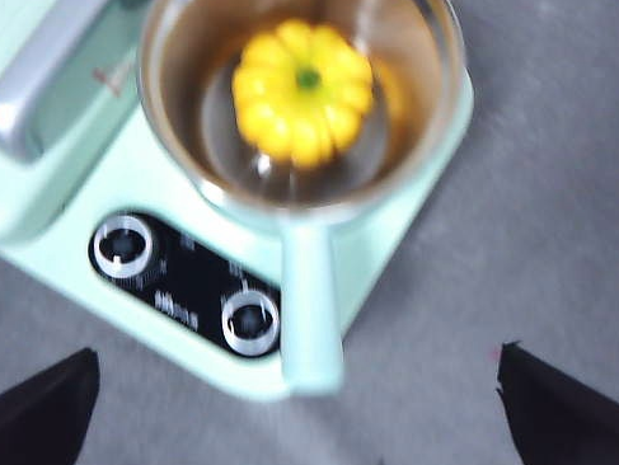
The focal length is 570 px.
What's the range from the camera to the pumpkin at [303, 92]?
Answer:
approx. 30.8 centimeters
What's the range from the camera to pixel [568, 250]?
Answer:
approx. 41.3 centimeters
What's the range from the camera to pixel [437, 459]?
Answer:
approx. 39.1 centimeters
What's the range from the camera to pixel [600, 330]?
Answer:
approx. 40.7 centimeters
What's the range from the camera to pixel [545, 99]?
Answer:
approx. 42.7 centimeters
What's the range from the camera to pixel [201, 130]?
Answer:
approx. 31.3 centimeters
